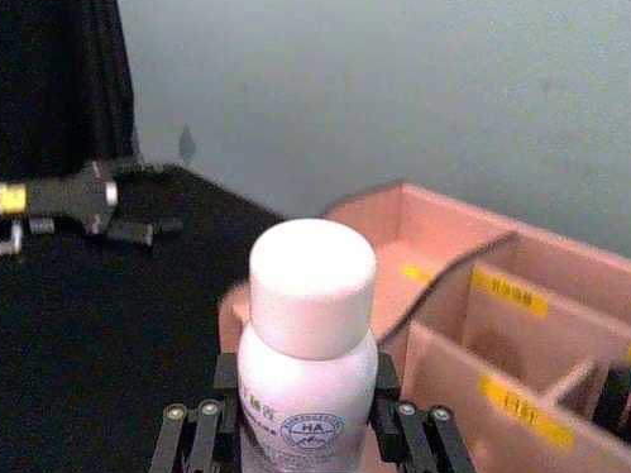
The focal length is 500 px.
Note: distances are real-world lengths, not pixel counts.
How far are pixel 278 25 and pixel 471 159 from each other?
30.1 centimetres

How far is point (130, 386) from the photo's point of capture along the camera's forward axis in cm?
39.8

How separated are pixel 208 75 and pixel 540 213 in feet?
1.76

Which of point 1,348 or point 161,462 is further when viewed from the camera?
point 1,348

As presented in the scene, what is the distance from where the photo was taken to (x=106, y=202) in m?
0.40

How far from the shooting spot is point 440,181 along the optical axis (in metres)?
0.50

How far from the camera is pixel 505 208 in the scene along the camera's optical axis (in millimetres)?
457

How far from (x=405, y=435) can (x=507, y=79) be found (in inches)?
14.38

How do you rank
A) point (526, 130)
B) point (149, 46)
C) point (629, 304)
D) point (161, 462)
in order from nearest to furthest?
point (161, 462) < point (629, 304) < point (526, 130) < point (149, 46)

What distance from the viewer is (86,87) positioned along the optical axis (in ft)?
3.03

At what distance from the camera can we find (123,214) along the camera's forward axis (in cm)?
71.2

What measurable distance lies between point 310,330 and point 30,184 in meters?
0.38

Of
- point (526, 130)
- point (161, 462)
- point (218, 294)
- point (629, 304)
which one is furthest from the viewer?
point (218, 294)

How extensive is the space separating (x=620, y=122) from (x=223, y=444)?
367mm

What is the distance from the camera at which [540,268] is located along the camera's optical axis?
0.35 metres

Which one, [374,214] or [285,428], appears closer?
[285,428]

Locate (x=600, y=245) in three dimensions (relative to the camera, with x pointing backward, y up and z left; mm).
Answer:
(-408, -7, -224)

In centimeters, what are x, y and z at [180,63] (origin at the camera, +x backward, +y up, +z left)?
(-81.2, 29.1, 22.8)

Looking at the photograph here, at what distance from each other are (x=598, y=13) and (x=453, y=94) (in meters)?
0.13

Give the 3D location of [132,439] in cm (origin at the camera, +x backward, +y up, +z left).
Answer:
(-35.1, -14.5, 13.1)

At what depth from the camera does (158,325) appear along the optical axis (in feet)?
1.55

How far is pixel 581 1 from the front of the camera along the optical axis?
0.36 m

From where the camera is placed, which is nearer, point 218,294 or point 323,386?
point 323,386
